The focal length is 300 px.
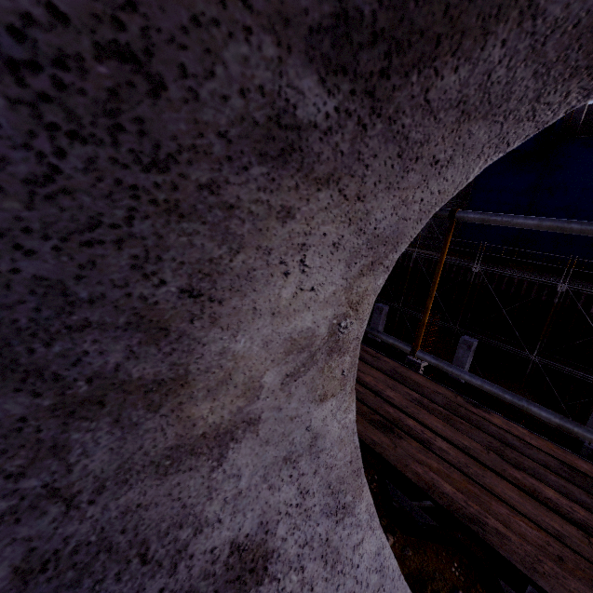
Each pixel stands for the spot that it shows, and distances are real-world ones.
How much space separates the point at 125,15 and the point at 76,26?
0.12 ft

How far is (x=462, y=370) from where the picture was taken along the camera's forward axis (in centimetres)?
99

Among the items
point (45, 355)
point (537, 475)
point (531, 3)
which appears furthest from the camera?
point (537, 475)

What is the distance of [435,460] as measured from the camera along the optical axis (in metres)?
1.90

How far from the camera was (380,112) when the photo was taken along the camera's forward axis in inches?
16.1

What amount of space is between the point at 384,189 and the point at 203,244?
0.35 meters

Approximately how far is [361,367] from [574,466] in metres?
1.62

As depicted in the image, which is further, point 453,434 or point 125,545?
point 453,434

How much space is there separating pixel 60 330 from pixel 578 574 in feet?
7.26

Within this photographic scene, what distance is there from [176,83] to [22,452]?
0.54m

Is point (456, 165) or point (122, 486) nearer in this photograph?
point (122, 486)

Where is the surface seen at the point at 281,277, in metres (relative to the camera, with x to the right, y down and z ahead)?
(-0.03, -0.04, 0.60)

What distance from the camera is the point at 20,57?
228mm

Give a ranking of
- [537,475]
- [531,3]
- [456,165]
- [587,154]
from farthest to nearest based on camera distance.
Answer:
[587,154], [537,475], [456,165], [531,3]

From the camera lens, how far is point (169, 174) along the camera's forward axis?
1.16 feet

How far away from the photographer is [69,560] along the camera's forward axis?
1.60 ft

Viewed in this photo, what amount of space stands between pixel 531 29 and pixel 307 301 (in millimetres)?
538

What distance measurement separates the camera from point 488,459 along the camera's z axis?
77.2 inches

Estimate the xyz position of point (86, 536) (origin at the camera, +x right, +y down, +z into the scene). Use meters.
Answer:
(-0.35, 0.40, 0.50)

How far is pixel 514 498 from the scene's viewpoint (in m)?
1.69

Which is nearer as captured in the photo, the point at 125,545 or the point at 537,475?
the point at 125,545

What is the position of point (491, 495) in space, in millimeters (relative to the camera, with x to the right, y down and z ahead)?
(1114, 1134, 1698)

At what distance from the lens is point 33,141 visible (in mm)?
272
